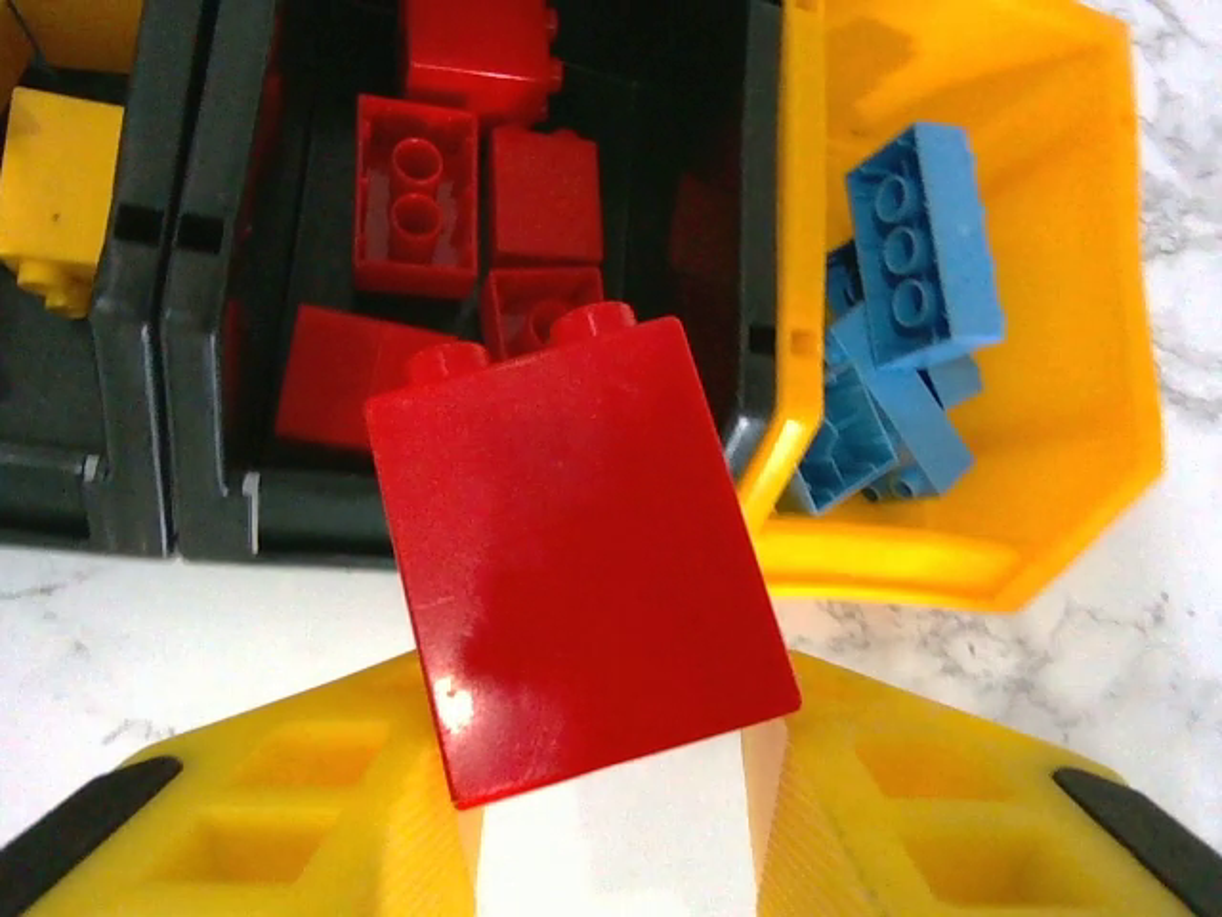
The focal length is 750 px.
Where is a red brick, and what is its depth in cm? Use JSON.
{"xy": [573, 554], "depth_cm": 7.1}
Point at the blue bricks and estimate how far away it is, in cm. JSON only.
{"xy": [927, 239], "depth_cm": 21.1}
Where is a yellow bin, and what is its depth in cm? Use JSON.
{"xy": [1127, 383], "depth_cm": 21.1}
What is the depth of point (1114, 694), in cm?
28.6
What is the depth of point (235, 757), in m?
0.066
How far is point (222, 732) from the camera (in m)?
0.069
